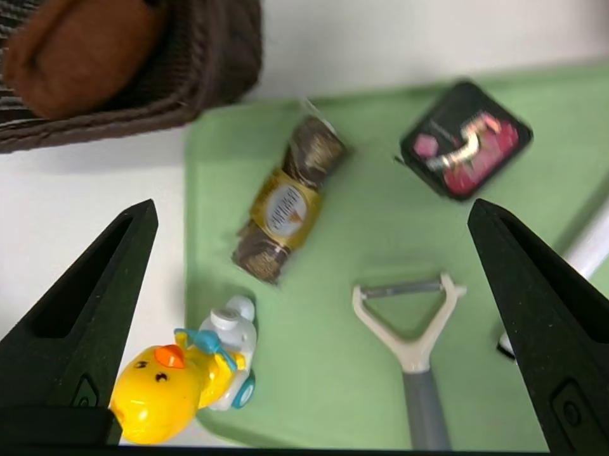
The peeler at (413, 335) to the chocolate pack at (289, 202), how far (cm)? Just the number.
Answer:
11.8
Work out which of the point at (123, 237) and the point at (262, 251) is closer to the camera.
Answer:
point at (123, 237)
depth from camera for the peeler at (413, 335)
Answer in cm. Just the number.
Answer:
27.3
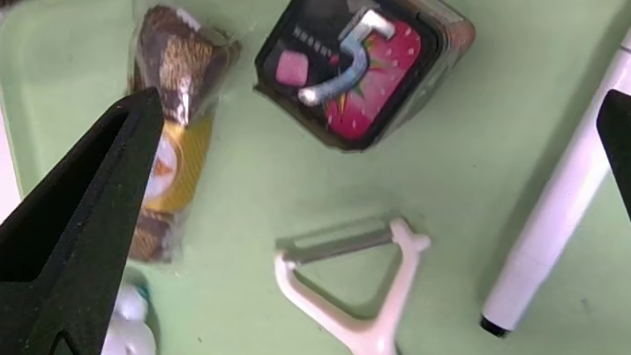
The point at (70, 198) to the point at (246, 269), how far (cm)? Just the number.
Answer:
18.3
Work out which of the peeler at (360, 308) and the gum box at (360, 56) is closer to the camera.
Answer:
gum box
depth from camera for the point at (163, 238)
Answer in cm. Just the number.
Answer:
26.2
